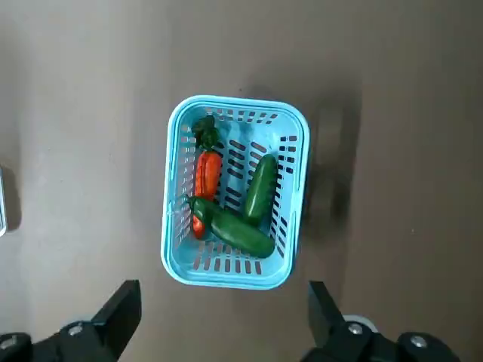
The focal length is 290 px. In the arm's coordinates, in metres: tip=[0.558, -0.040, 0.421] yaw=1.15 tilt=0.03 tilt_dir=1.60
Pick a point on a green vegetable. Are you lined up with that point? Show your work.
Green vegetable: pixel (240, 235)
Where the gripper would land: (233, 188)
Error right in the image ≈ 0.012 m
Error up in the image ≈ -0.073 m
Image right, in the arm's axes = (cos(yaw), sin(yaw)) = (cos(1.15), sin(1.15)) = (0.408, 0.913)
Image up, in the arm's axes = (-sin(yaw), cos(yaw)) = (-0.913, 0.408)
Move = error right × image right + error up × image up = 0.012 × (0.408, 0.913) + (-0.073) × (-0.913, 0.408) = (0.072, -0.019) m
Goal = tip + move = (0.558, -0.040) + (0.072, -0.019) = (0.630, -0.059) m
Length of the move = √(0.072² + (-0.019)²) = 0.074 m
Lined up (within 0.02 m)? 0.074 ≥ 0.02, so no
